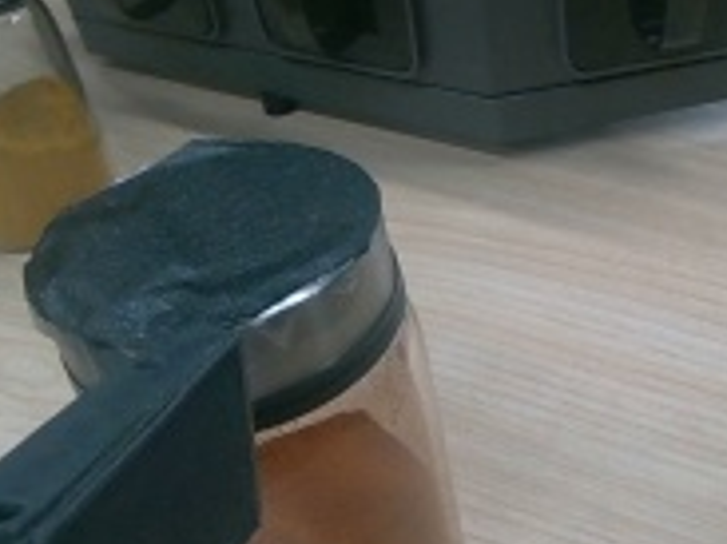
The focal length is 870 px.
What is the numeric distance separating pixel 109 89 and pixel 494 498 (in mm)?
339

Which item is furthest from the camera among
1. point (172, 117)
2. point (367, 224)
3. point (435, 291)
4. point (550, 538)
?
point (172, 117)

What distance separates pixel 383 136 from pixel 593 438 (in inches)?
7.60

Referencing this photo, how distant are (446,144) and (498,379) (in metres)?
0.143

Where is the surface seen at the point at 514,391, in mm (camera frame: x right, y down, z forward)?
(41, 32, 229)

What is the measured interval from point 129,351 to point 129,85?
1.285ft

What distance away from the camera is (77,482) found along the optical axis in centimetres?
6.9

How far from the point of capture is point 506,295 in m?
0.266

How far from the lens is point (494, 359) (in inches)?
9.51

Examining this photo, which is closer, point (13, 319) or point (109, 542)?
point (109, 542)

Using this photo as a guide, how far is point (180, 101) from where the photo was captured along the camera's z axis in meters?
0.438

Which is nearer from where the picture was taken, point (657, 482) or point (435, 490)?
point (435, 490)

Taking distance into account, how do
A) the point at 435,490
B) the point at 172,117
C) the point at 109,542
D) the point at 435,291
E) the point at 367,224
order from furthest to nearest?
1. the point at 172,117
2. the point at 435,291
3. the point at 435,490
4. the point at 367,224
5. the point at 109,542

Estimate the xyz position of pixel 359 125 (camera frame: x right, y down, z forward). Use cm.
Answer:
(0.0, -6.2, 37.6)

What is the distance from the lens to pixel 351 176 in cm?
13.3

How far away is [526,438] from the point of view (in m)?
0.213

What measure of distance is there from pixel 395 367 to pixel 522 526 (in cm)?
8.0

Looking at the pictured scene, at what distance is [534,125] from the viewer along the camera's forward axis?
0.314 m

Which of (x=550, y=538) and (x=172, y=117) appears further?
(x=172, y=117)

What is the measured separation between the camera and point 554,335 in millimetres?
245

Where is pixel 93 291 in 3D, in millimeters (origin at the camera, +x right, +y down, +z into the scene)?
(-33, 3, 120)

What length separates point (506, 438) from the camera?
215 millimetres

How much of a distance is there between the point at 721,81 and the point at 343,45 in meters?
0.143
